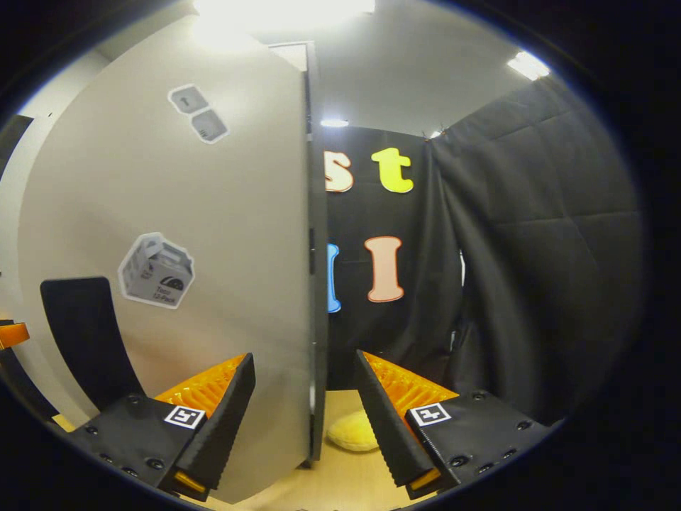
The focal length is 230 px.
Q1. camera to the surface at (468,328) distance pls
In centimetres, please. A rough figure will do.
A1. Approximately 80cm

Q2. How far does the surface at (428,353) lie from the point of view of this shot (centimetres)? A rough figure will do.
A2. Approximately 88cm

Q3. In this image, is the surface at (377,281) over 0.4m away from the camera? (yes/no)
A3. Yes

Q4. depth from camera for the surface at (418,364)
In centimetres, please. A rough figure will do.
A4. Approximately 89cm

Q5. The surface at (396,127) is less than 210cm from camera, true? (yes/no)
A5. Yes

